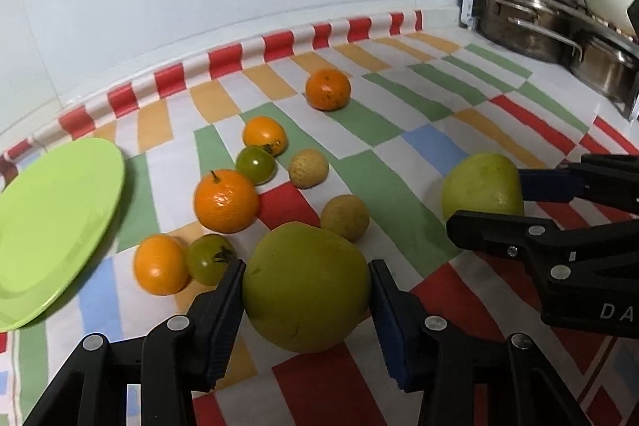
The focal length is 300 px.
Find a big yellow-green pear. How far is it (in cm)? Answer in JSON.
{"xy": [305, 288], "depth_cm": 9.0}
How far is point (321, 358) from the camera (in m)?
0.127
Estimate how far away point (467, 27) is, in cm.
50.4
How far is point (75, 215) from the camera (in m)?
0.199
